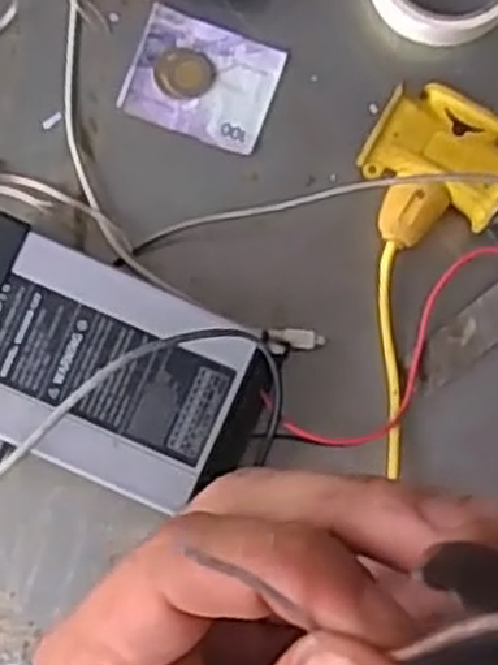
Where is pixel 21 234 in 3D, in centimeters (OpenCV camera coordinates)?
(-12.1, -5.1, 53.5)

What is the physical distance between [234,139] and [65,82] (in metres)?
0.104

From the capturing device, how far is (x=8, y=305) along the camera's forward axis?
0.532 meters

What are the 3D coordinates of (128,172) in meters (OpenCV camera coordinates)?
(-0.071, -0.092, 0.591)

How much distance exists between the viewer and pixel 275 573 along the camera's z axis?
160 mm

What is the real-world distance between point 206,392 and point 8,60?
23.6cm

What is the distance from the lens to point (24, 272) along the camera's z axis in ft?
1.750

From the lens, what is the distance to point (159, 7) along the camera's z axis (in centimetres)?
59.8

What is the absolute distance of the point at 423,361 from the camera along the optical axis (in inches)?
22.90

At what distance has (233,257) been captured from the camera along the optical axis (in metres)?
0.593

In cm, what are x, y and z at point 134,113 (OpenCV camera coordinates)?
(-6.7, -12.6, 59.5)

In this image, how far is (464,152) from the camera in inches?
21.79

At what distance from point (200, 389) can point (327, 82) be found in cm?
20.2

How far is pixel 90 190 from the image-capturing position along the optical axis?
0.586m

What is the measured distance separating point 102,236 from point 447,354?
0.210 metres

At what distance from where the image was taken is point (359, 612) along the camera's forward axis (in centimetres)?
15.8

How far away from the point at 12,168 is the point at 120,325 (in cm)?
12.8

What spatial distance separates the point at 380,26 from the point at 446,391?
0.708 ft
